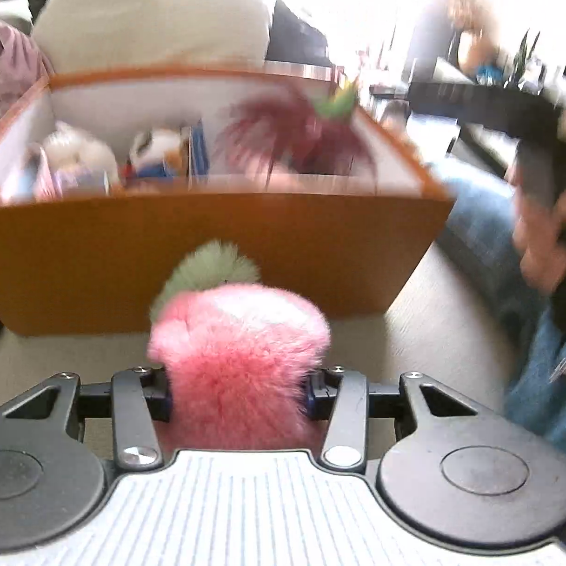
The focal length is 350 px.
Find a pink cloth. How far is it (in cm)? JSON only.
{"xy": [16, 63], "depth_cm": 33.9}
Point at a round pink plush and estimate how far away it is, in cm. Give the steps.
Pixel: (238, 350)
Endpoints: (165, 369), (314, 367)
Apparent size = sqrt((314 - 165)^2 + (369 - 367)^2) = 149 px
Physical size: about 5.0 cm
Depth = focal length * physical size / apparent size = 350 * 5.0 / 149 = 11.7 cm
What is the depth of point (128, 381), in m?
0.093
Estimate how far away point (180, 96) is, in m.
0.304
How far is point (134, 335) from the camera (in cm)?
23.6
